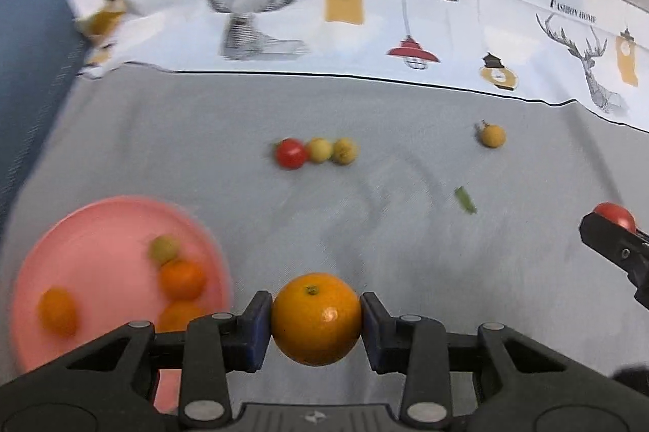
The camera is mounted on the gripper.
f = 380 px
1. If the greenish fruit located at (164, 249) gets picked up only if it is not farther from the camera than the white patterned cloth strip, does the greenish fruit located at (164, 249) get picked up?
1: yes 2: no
1
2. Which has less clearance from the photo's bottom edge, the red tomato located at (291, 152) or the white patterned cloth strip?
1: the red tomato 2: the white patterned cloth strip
1
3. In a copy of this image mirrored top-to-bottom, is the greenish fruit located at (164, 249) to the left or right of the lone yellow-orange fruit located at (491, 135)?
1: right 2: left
2
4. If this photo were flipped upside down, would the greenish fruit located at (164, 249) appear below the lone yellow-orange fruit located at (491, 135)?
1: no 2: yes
1
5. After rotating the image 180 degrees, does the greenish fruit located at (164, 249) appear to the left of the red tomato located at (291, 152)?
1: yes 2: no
2
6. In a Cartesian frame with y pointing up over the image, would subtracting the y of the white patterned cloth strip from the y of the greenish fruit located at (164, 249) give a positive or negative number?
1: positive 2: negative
2
